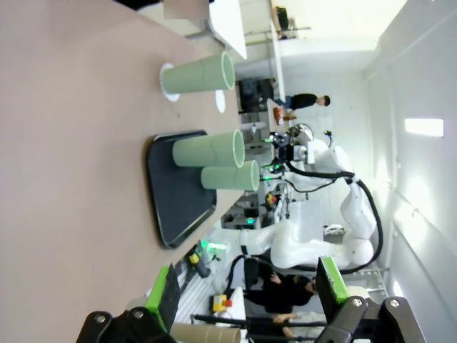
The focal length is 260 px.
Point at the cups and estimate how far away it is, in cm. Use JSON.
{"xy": [201, 73], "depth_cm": 54.3}
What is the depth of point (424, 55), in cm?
228.3
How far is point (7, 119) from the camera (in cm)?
23.2
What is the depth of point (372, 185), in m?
5.001
